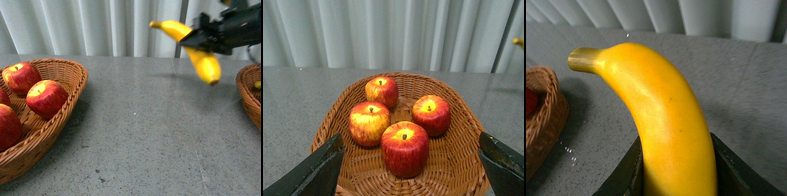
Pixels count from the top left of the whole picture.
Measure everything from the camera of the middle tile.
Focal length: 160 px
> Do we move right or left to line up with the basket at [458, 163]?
Right
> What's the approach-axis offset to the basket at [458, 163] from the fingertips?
7.7 centimeters
